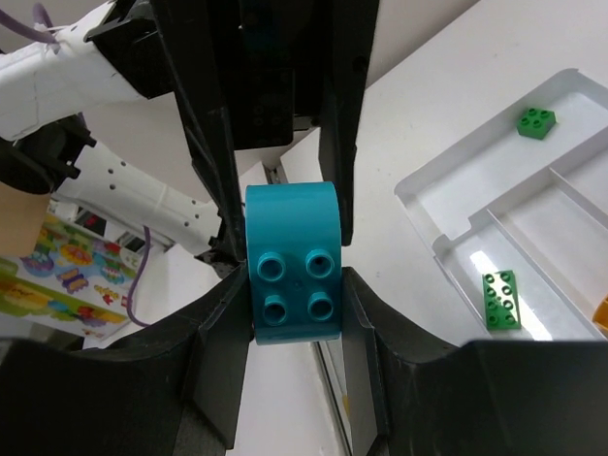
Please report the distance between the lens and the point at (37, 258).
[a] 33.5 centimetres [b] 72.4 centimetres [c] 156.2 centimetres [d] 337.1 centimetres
b
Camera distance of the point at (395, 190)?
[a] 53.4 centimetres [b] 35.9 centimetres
a
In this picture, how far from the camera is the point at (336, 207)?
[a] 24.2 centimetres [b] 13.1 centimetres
b
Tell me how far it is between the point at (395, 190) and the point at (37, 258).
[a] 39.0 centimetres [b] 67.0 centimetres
b
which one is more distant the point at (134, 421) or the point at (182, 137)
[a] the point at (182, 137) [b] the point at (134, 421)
a
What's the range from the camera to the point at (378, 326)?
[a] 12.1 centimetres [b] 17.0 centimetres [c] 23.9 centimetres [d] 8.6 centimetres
d
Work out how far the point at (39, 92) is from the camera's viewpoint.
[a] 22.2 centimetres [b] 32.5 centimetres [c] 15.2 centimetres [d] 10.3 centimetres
b
